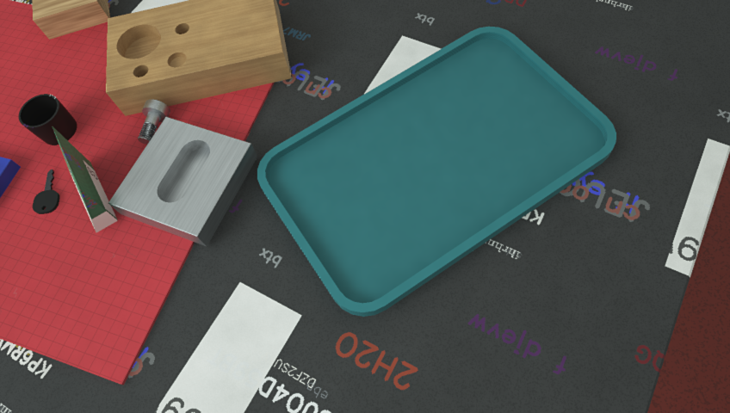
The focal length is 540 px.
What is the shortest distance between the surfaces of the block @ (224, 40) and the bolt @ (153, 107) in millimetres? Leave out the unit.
4
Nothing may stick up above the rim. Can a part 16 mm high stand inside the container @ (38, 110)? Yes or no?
Yes.
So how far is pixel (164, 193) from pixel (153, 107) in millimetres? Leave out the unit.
85
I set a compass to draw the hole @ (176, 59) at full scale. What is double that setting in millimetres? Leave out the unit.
18
